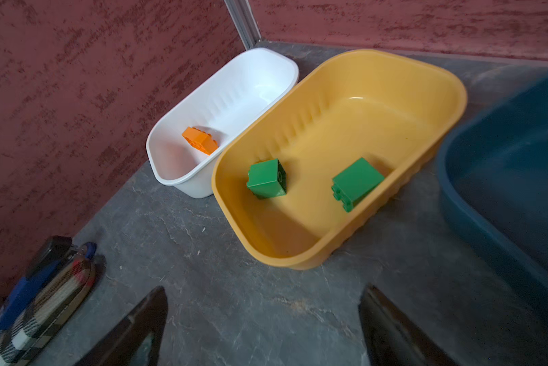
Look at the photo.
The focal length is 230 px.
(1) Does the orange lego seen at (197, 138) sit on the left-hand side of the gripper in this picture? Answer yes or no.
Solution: yes
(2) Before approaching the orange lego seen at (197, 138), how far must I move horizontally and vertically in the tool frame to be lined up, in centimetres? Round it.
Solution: left: 10 centimetres / down: 4 centimetres
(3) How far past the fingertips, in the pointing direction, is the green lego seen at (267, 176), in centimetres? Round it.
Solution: 18 centimetres
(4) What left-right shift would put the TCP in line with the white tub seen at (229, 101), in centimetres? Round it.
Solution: left: 5 centimetres
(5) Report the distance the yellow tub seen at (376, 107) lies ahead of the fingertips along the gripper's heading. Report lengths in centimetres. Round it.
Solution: 24 centimetres
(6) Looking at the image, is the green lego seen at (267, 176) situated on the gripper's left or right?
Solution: right
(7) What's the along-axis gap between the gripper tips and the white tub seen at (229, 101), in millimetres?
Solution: 376 millimetres
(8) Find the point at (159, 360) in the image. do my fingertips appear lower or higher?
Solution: higher
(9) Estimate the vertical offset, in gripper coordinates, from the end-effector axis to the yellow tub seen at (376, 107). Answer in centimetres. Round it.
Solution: up: 2 centimetres
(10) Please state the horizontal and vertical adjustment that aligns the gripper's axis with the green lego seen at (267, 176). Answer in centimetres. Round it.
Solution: right: 1 centimetre / down: 4 centimetres
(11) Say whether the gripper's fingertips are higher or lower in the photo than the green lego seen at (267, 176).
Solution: lower
